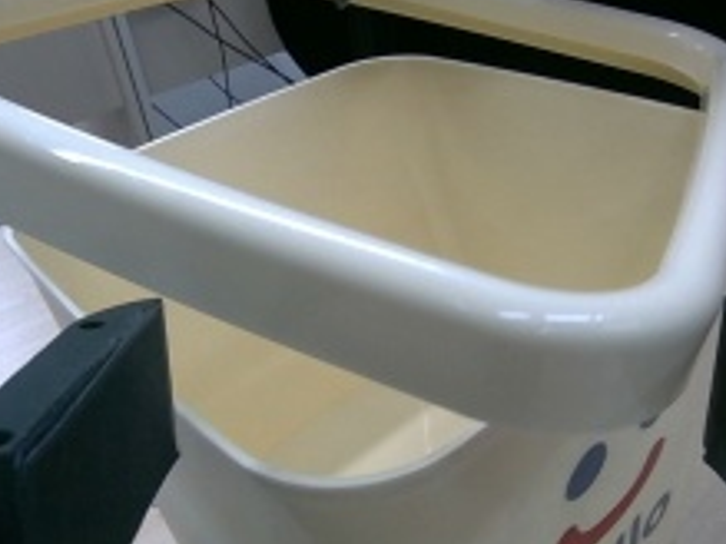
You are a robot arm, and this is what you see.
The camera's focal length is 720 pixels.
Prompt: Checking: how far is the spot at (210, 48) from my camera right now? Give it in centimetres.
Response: The spot at (210, 48) sits about 174.7 centimetres away.

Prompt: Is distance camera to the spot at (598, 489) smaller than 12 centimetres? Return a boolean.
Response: false

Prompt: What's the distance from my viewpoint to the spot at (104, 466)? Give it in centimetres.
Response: Approximately 7.8 centimetres.

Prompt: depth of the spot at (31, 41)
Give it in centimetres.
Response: 156.7 centimetres from the camera.

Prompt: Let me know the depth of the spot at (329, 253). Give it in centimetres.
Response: Depth: 8.7 centimetres.

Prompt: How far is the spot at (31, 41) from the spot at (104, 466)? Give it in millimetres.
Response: My estimate is 1717 millimetres.

